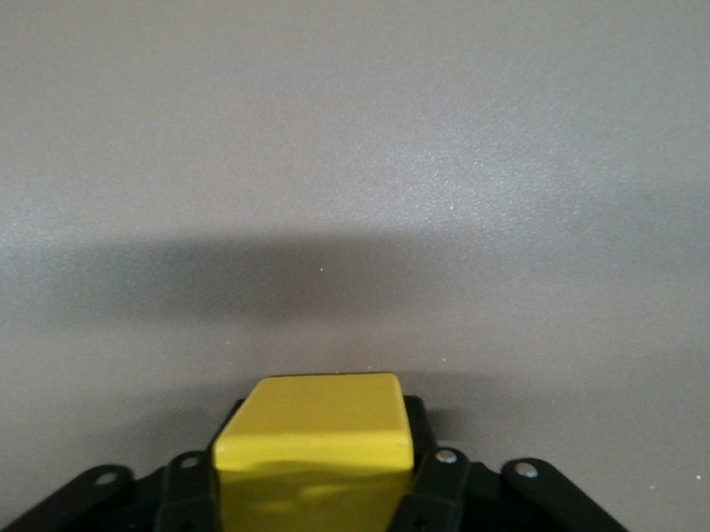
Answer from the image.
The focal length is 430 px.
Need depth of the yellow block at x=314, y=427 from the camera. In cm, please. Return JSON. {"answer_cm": 11.4}
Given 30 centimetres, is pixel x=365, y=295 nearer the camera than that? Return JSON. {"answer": true}
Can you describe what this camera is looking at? A bright yellow block-like object sits between two black gripper fingers at the bottom of the view. Behind it is a plain grey surface with soft shadows, a dull sheen and a few tiny bright specks. Nothing else is lying on the surface.
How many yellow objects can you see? Just one.
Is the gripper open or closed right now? Partly open, with a yellow block between its fingers.
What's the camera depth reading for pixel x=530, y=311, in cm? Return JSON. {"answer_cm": 14.6}
